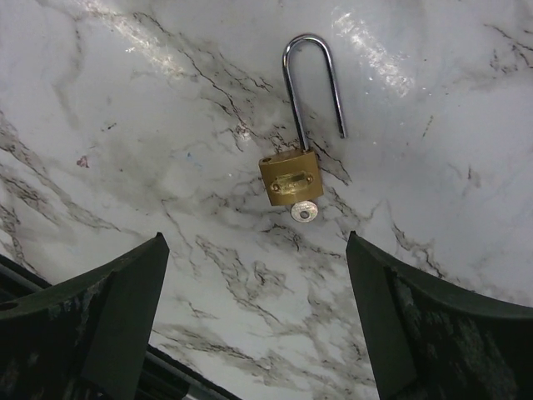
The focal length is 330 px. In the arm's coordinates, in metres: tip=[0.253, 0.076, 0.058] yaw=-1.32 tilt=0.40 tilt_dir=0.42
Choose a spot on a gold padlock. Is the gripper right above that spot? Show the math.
Gold padlock: at (291, 171)
Spot straight below the gripper: (263, 197)
Error right in the image ≈ 0.016 m
Error up in the image ≈ 0.022 m
Image right, in the arm's axes = (cos(yaw), sin(yaw)) = (cos(-1.32), sin(-1.32)) = (0.248, -0.969)
Image up, in the arm's axes = (-sin(yaw), cos(yaw)) = (0.969, 0.248)
Move = error right * image right + error up * image up = 0.016 * (0.248, -0.969) + 0.022 * (0.969, 0.248) = (0.025, -0.010) m
Goal = tip + move = (0.253, 0.076) + (0.025, -0.010) = (0.278, 0.066) m
Distance to move = sqrt(0.025^2 + (-0.010)^2) = 0.027 m
Lined up (within 0.02 m)? 0.027 >= 0.02, so no
